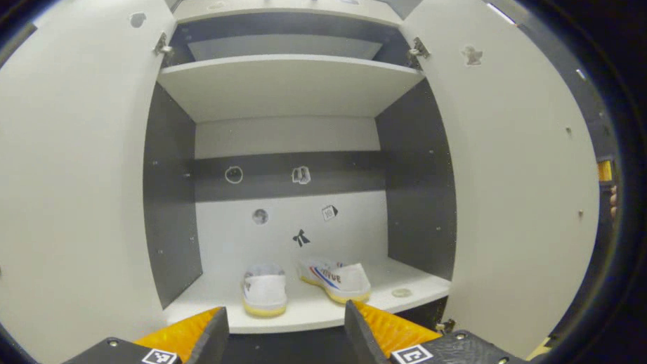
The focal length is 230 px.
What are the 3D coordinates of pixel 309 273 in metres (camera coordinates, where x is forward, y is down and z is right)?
(0.420, 0.210, -0.022)

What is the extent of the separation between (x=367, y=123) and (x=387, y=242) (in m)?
0.398

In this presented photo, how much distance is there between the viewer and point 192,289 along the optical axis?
361 millimetres

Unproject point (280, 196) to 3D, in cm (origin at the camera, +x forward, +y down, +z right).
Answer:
(55.3, 4.1, -10.7)

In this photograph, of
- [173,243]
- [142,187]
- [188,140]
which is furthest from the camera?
[188,140]

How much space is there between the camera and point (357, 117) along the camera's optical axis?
64.1 centimetres

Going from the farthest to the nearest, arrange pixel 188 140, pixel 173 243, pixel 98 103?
pixel 188 140 > pixel 173 243 > pixel 98 103

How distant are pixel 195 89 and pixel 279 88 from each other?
176mm

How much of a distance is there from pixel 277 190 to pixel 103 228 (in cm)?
42.5

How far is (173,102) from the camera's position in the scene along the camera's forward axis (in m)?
0.369

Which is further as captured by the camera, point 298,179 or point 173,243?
point 298,179

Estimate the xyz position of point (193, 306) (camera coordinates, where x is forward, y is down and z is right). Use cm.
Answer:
(28.7, 25.1, -21.7)

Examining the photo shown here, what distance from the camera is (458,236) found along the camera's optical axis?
1.159 feet

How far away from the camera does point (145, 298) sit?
0.620ft

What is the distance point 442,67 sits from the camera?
0.325 metres

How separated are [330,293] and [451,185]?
0.312 meters

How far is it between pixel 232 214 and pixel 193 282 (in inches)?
8.50

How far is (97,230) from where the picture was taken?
13.4cm

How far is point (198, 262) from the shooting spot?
45.5cm

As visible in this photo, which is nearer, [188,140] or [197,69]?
[197,69]

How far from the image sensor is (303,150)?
1.916 ft

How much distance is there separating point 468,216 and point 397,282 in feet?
0.694

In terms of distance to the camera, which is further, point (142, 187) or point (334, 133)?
point (334, 133)
